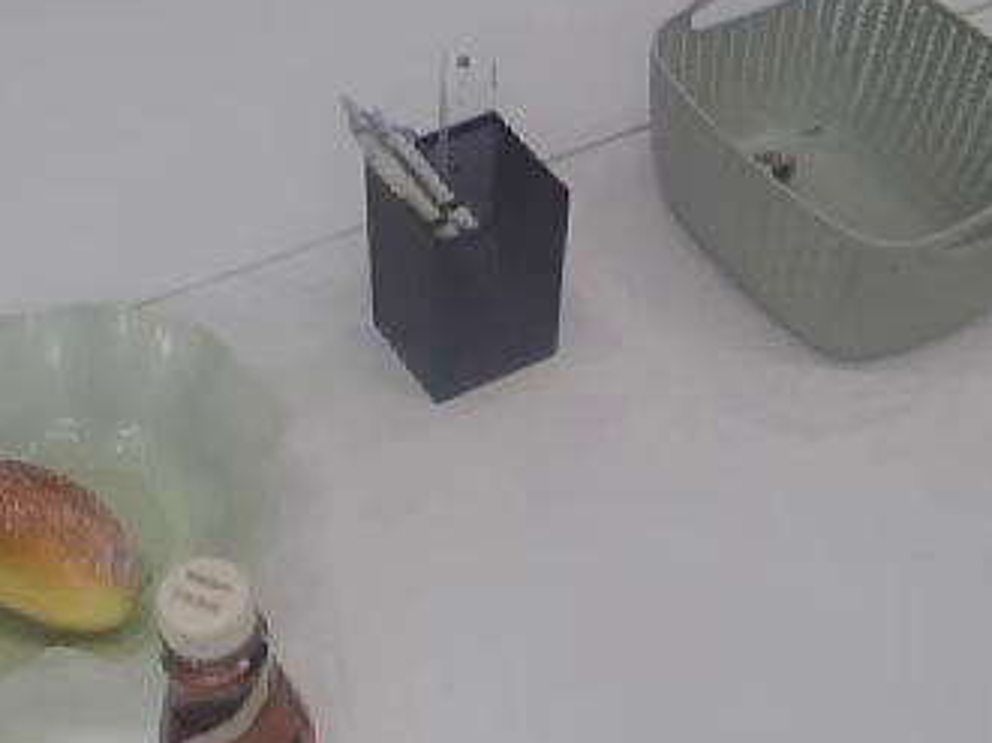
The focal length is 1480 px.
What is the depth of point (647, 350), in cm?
75.4
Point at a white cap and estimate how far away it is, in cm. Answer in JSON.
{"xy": [202, 606], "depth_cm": 47.3}
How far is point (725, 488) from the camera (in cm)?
69.5
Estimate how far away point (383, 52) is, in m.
0.925
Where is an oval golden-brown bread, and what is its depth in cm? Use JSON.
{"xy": [10, 530], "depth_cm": 63.0}
